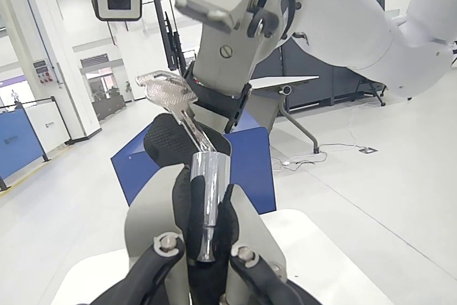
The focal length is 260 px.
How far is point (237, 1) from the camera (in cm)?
11.6
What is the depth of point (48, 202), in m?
2.851
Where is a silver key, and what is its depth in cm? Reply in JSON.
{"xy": [169, 91], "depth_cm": 13.4}
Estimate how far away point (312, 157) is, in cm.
250.4
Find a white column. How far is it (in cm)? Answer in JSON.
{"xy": [25, 1], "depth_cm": 422.7}
